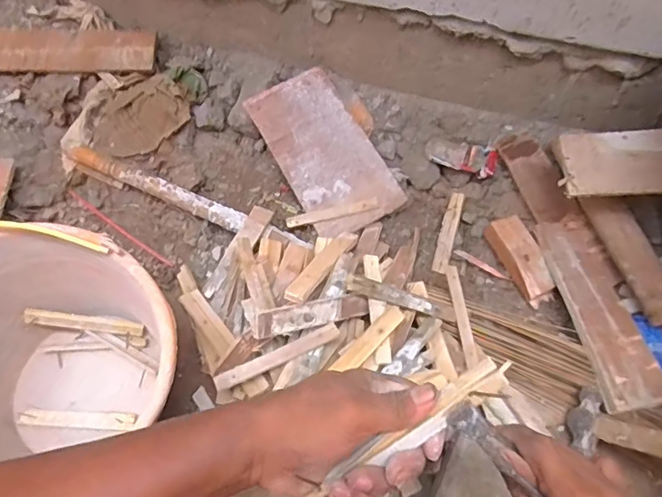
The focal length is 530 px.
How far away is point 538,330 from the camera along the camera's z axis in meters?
0.830

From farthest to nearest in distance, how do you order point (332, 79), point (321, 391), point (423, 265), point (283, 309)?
point (332, 79) > point (423, 265) > point (283, 309) > point (321, 391)

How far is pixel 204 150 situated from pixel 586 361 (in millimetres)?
748

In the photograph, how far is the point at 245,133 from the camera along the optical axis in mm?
1018

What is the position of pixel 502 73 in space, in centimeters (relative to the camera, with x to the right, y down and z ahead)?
(30.1, -30.7, 93.0)

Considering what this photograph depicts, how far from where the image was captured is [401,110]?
1024 mm

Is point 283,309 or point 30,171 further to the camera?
point 30,171

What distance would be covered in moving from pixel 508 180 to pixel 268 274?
1.628ft

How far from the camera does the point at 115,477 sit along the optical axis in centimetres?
28.6

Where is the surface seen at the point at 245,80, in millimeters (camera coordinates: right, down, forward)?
(-168, -332, 1034)

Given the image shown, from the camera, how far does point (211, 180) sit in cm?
96.4

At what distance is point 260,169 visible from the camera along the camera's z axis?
98.2cm

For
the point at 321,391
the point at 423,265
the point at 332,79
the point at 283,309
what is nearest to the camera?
the point at 321,391

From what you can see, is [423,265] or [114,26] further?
[114,26]

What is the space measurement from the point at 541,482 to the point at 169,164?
2.705 ft

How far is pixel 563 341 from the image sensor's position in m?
0.805

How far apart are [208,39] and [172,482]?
0.957 m

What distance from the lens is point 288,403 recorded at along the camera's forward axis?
1.043 feet

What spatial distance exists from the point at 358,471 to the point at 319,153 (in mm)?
686

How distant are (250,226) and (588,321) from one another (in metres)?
0.539

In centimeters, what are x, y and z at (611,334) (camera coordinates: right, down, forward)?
(41.5, 12.8, 78.6)

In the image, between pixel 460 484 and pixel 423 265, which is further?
pixel 423 265

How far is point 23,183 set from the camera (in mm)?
923
